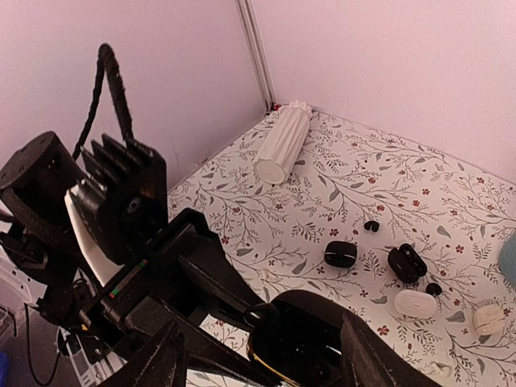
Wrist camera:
- If your eyes travel up the frame, which of the white ribbed cylinder located at <284, 143> or the earbud located at <262, 314> is the final one they meet?
- the white ribbed cylinder
- After mirroring the image left-to-right, which would appear higher, the earbud located at <262, 314> or the white ribbed cylinder located at <284, 143>?
- the white ribbed cylinder
- Sorting items by how far they are from the camera, farthest first, does the white ribbed cylinder located at <284, 143> come after the earbud located at <262, 314>?
- no
